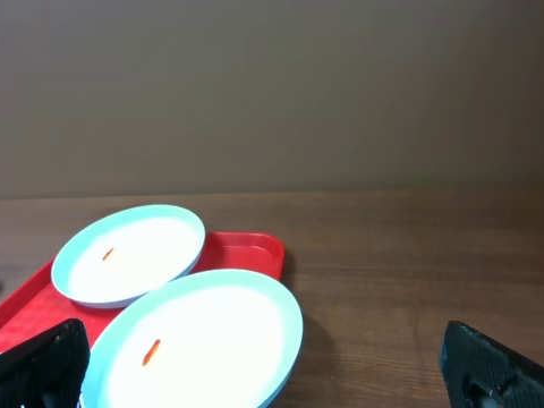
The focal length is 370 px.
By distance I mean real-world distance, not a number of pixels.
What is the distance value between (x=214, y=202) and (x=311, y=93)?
236 mm

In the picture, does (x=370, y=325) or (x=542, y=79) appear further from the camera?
(x=542, y=79)

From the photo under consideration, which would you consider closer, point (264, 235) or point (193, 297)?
point (193, 297)

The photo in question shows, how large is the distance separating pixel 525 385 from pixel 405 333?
286 millimetres

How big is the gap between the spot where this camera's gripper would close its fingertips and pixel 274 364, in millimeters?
219

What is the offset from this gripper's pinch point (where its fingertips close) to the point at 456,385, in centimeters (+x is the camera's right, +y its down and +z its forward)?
(4.6, 0.9, -0.6)

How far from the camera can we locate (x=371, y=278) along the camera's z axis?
1.328 ft

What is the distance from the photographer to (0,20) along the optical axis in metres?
0.569

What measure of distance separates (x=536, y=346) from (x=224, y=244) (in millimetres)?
338

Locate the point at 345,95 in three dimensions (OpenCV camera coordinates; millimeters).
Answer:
(112, -165, 563)

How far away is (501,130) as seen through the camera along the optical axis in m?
0.558

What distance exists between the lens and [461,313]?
34.7 cm

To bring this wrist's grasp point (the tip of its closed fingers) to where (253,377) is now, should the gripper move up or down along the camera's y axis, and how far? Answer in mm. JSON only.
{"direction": "down", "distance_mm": 105}

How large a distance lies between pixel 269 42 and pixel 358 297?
0.383 m

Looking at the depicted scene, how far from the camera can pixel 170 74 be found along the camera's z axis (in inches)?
22.74

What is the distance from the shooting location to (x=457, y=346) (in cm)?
8.9

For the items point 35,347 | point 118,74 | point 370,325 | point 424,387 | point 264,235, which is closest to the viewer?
point 35,347

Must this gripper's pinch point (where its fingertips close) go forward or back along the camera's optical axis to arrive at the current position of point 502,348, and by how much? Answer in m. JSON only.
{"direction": "back", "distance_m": 0.019}

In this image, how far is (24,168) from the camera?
68.5 cm

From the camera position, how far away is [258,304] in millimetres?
351

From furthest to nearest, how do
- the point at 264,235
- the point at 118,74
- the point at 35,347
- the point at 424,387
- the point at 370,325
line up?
the point at 118,74, the point at 264,235, the point at 370,325, the point at 424,387, the point at 35,347

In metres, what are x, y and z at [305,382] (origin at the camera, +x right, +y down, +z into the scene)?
(0.027, 0.142, 0.293)

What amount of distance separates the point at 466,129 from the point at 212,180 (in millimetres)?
418

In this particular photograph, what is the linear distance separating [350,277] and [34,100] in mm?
601

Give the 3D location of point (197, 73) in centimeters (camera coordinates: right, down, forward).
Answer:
(-11.6, -20.5, 57.2)

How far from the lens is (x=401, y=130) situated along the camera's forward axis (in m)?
0.576

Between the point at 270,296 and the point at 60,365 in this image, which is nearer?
the point at 60,365
